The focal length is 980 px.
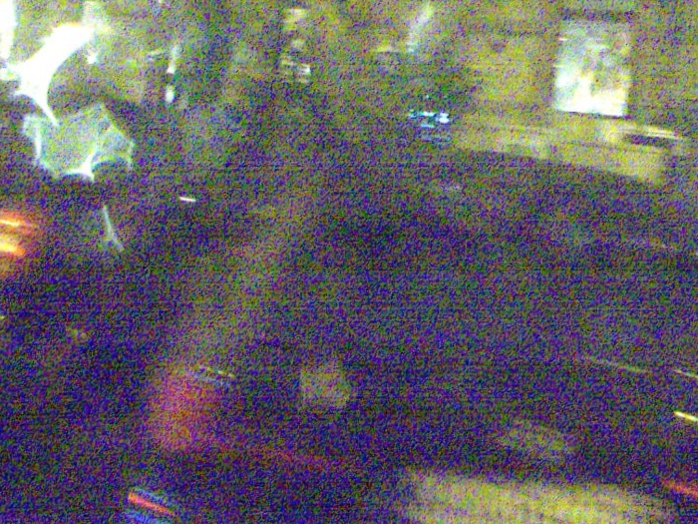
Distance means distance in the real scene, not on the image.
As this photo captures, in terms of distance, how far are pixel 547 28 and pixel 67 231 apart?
9041 mm

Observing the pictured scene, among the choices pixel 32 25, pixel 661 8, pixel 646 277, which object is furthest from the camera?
pixel 32 25

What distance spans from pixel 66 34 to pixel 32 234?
14566 mm

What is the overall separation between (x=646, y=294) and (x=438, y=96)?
6.43 metres

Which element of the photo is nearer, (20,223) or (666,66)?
(20,223)

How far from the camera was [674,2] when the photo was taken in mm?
11128

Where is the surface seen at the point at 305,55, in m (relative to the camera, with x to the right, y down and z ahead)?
(-0.41, -1.92, 9.45)

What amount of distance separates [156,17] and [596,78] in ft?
24.8

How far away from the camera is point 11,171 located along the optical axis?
4171 millimetres

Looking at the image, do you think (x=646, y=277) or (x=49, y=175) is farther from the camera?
(x=49, y=175)

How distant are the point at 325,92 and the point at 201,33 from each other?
4082 millimetres

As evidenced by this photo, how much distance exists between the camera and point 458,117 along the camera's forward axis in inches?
326

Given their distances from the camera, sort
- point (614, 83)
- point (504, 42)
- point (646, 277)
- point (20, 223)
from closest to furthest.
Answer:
point (646, 277), point (20, 223), point (504, 42), point (614, 83)

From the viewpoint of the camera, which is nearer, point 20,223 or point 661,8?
point 20,223

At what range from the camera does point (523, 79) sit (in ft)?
40.7

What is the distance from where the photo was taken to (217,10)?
12.9 meters

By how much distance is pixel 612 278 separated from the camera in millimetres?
2311

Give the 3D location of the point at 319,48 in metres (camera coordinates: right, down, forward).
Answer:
(-0.28, -2.01, 9.56)

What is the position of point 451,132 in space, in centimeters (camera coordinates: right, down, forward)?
(89, -107, 836)

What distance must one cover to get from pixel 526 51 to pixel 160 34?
683 centimetres

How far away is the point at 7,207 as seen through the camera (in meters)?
4.18

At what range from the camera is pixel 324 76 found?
10.6 metres

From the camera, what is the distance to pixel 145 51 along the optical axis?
16620 millimetres
